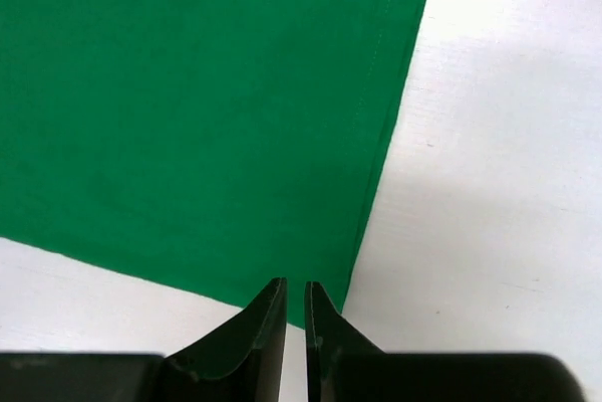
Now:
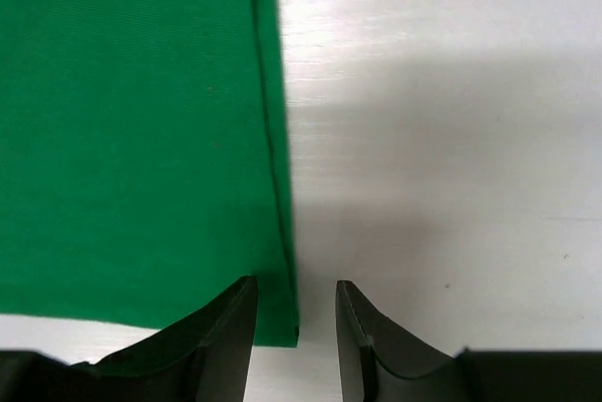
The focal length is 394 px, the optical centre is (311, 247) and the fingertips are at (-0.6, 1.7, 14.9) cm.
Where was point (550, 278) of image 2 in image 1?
[496, 318]
